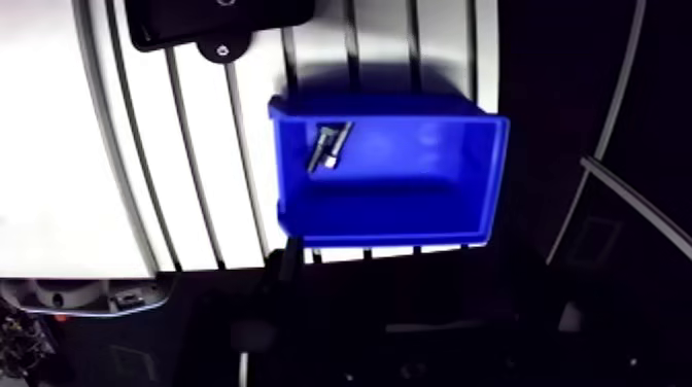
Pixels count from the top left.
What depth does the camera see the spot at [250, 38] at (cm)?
28.6cm
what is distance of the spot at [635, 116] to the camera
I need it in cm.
117.6cm
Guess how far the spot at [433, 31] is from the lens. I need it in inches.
11.4in
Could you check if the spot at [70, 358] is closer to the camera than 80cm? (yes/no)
no
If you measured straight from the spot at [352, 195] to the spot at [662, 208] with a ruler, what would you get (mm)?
1409mm
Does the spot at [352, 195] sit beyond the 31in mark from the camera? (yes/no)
no
